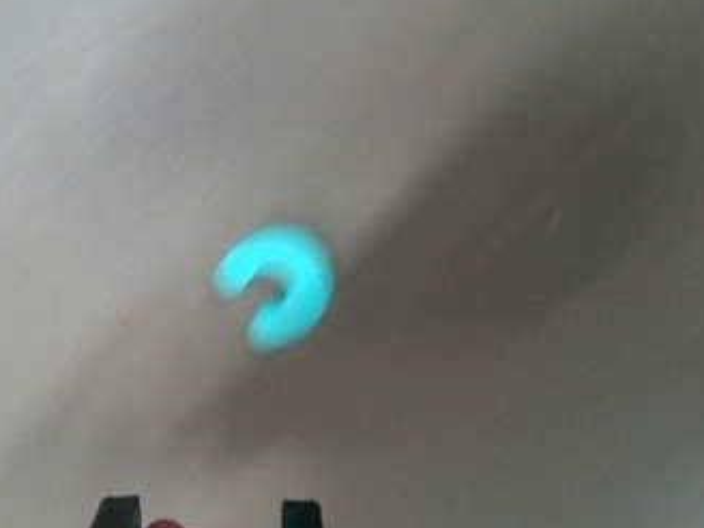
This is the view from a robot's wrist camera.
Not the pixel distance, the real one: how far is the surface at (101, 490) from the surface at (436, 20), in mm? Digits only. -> 135
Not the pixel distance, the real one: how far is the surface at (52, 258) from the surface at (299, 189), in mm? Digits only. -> 59
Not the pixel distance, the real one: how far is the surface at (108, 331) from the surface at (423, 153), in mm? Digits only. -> 83
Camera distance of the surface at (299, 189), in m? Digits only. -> 0.18
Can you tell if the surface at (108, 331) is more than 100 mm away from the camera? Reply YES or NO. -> YES
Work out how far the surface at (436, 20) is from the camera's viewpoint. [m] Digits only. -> 0.17
